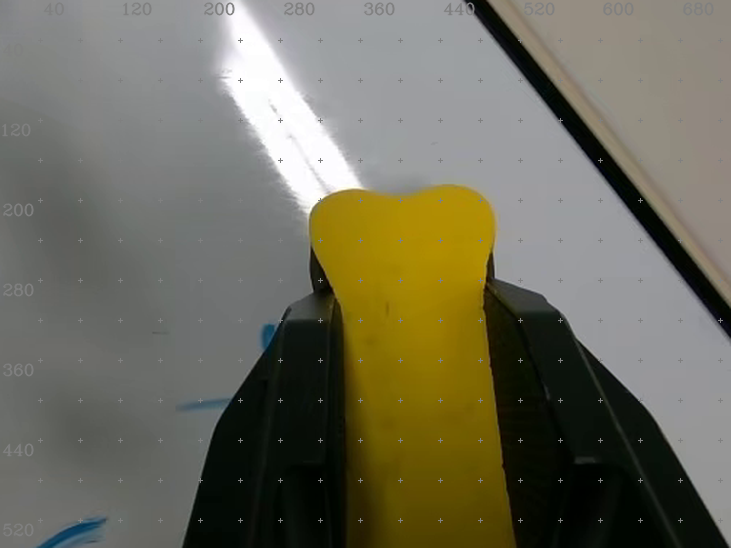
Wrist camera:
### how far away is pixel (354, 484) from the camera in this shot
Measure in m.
0.082

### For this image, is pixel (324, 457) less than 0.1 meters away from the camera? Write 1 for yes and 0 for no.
1

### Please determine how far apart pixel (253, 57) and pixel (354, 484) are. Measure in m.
0.098

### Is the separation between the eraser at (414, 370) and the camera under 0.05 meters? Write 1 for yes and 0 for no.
0

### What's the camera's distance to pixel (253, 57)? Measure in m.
0.132

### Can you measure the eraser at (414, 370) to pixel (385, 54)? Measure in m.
0.080

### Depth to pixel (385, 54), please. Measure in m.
0.133

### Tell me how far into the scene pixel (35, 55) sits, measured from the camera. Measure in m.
0.129

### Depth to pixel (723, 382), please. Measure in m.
0.121

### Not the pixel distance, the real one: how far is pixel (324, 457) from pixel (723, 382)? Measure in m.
0.099

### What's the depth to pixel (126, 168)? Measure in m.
0.126

